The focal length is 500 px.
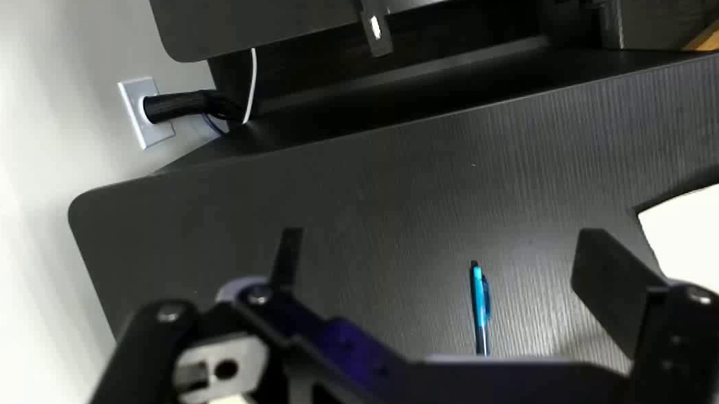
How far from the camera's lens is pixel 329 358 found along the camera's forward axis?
8.7cm

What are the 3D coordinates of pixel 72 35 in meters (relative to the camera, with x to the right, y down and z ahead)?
(-0.409, -0.238, 0.696)

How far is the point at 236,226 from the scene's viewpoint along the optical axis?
46.6 cm

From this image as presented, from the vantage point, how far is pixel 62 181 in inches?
24.49

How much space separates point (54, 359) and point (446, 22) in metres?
0.950

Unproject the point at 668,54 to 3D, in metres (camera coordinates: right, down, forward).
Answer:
(0.266, -0.127, 0.439)

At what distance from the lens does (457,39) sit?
1107 millimetres

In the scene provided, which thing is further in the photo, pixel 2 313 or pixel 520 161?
pixel 2 313

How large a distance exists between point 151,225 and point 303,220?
14.6 cm

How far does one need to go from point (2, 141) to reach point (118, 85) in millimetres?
258

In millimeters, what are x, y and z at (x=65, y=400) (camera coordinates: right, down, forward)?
(-331, 224, 559)

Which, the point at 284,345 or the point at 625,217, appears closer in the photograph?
the point at 284,345

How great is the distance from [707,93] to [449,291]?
0.872 ft

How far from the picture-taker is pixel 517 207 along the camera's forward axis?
445 millimetres

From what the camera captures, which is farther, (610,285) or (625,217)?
(625,217)

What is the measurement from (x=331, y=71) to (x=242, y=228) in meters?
0.751

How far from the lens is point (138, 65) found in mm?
844

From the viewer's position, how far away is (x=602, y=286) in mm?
144

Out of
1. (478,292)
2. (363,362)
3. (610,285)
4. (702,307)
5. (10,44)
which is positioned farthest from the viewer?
(10,44)

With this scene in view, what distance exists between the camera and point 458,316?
48.1cm

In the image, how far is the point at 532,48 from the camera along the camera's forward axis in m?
1.093

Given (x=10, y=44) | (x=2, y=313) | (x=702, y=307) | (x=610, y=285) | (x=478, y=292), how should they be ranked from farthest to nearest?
(x=10, y=44), (x=2, y=313), (x=478, y=292), (x=610, y=285), (x=702, y=307)

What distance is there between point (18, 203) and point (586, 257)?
23.72 inches
